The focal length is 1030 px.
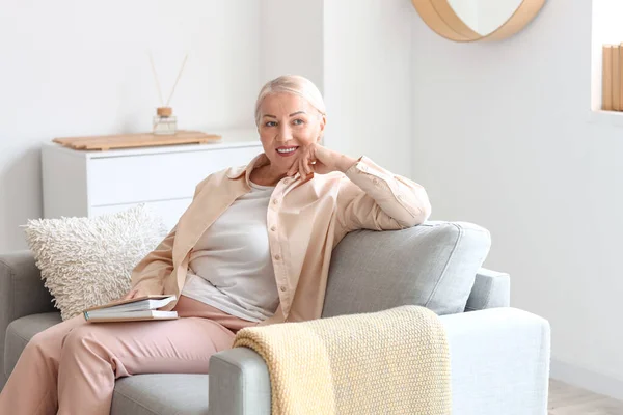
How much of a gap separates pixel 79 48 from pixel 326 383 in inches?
99.3

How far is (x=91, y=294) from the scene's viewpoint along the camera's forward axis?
9.54 feet

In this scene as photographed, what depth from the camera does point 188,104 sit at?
4.49 m

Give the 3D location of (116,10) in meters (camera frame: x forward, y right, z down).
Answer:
(4.25, -0.81, -0.82)

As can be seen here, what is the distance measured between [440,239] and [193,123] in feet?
7.57

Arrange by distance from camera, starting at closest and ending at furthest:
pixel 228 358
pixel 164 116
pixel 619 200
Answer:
1. pixel 228 358
2. pixel 619 200
3. pixel 164 116

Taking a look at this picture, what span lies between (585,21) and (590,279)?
2.93 feet

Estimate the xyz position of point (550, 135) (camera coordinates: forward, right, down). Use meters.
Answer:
(3.70, 0.86, -0.26)

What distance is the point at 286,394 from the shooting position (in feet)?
6.66

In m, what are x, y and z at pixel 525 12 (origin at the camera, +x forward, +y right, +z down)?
(3.66, 0.76, -0.69)

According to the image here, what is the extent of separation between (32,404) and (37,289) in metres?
0.64

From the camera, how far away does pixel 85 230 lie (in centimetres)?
303

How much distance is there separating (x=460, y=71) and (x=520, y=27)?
41 cm

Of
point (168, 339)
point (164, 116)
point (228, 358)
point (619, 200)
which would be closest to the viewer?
point (228, 358)

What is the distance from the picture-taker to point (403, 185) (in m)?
2.47

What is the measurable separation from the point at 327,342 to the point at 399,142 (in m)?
2.39

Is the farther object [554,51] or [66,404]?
[554,51]

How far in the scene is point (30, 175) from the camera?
416cm

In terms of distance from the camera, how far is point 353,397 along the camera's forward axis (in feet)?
7.01

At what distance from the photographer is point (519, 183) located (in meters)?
3.86

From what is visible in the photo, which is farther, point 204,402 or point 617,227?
point 617,227

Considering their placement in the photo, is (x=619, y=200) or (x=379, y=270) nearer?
(x=379, y=270)

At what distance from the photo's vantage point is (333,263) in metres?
2.63
